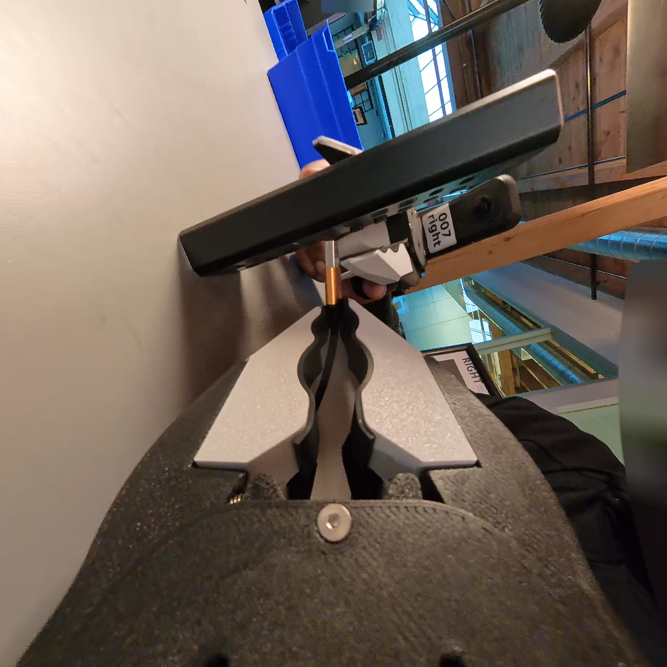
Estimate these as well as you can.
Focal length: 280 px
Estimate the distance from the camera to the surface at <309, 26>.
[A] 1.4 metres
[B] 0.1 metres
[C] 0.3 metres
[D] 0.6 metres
A
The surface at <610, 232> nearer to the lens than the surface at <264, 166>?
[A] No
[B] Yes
A
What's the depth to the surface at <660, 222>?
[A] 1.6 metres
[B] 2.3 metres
B
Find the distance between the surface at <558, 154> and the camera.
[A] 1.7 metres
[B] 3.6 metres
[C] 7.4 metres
B
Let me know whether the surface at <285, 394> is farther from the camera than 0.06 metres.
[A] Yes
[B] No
A
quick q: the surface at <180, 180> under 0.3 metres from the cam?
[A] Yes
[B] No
A
